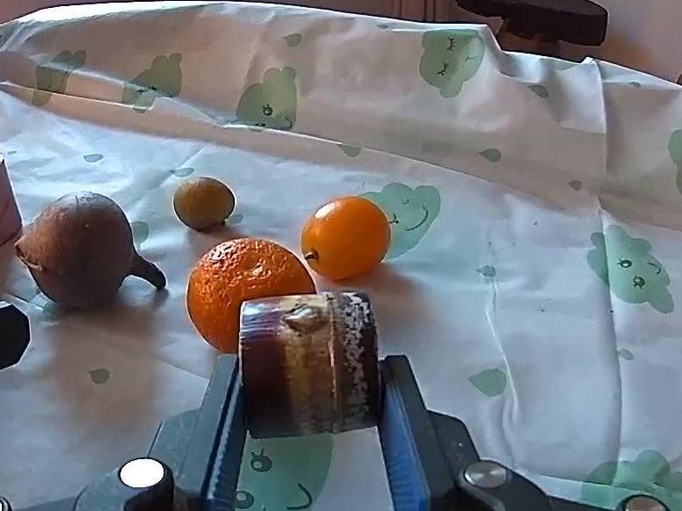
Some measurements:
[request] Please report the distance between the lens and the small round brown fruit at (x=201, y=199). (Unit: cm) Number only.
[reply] 25.5
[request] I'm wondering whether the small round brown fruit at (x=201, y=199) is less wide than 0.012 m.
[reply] No
